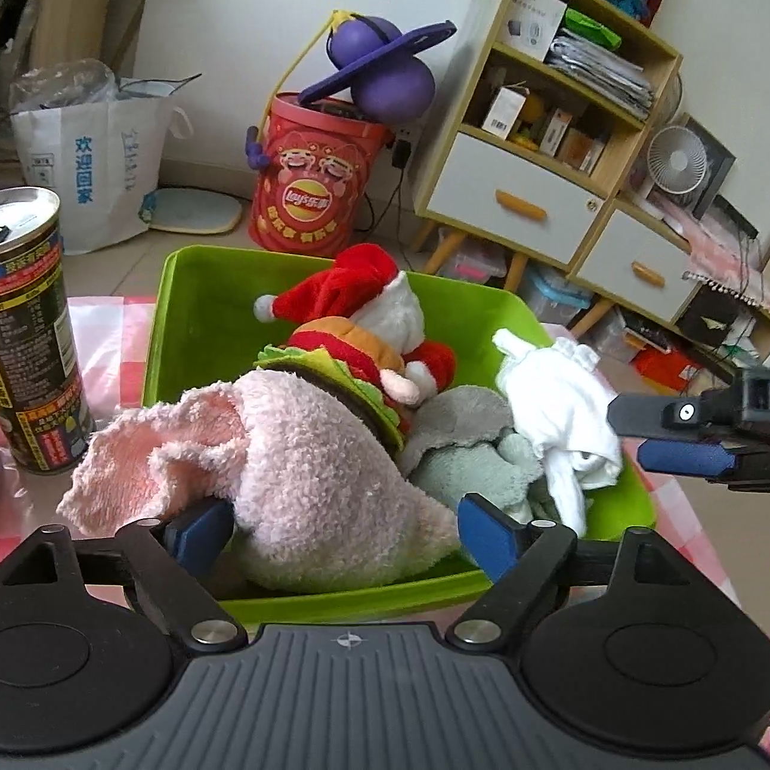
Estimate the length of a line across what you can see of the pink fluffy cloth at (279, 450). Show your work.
Actual size ≈ 6.5 cm
Endpoints: (244, 574), (301, 378)
Size in pixels = √((301 − 244)² + (574 − 378)²) = 204 px
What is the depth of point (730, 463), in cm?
17.4
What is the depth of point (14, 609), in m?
0.053
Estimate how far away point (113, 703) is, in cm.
4.1
